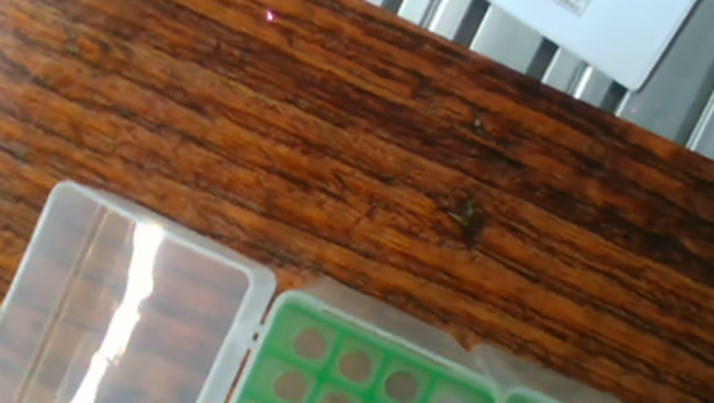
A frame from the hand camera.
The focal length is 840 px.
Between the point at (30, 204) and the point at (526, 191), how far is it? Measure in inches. Close to 9.9 inches.
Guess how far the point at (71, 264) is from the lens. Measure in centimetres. Close to 34.0 centimetres.
